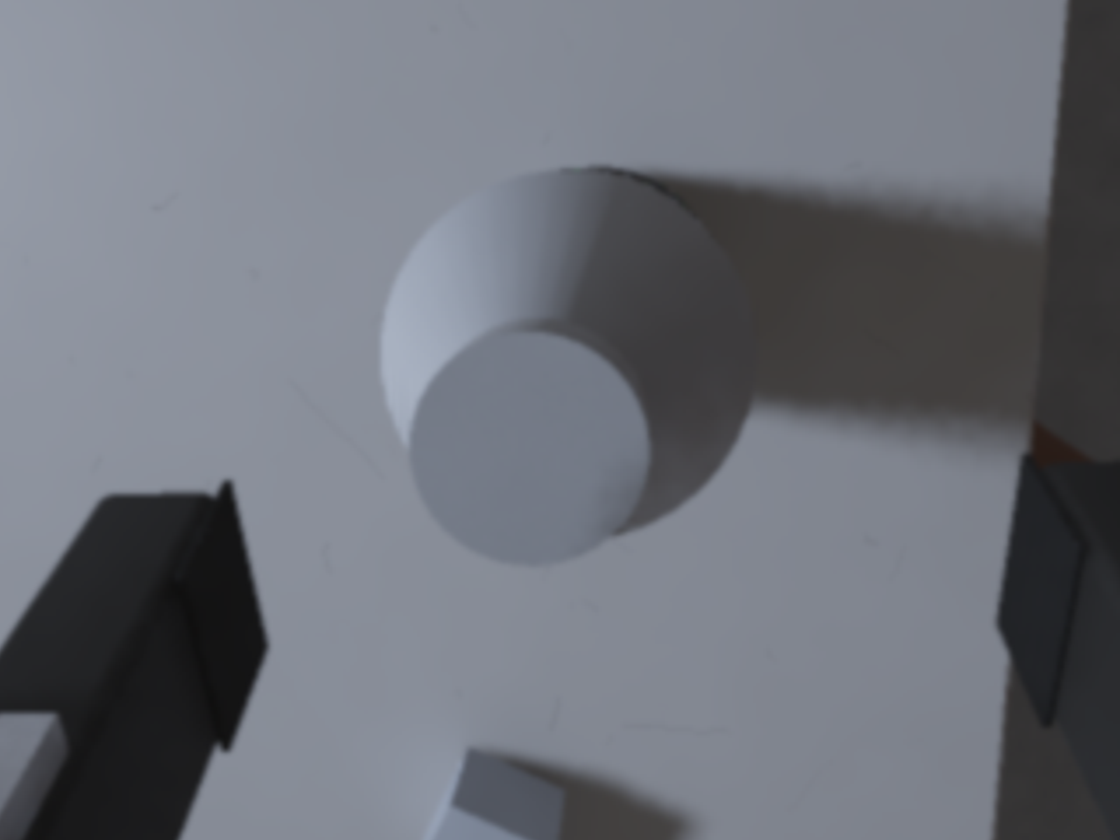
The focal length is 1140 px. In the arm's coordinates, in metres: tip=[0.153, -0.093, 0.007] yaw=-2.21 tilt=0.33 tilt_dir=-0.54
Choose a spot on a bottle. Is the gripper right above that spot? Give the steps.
Bottle: pixel (544, 393)
Going straight down, the gripper lands at: (633, 470)
Error right in the image: about -0.011 m
Error up in the image: about 0.009 m
Image right, in the arm's axes = (cos(yaw), sin(yaw)) = (cos(-2.21), sin(-2.21)) = (-0.597, -0.803)
Image up, in the arm's axes = (-sin(yaw), cos(yaw)) = (0.803, -0.597)
Move = error right * image right + error up * image up = -0.011 * (-0.597, -0.803) + 0.009 * (0.803, -0.597) = (0.014, 0.003) m
Goal = tip + move = (0.153, -0.093) + (0.014, 0.003) = (0.167, -0.090) m
Distance to move = sqrt(0.014^2 + 0.003^2) = 0.014 m
Lined up (within 0.02 m)? 0.014 < 0.02, so yes
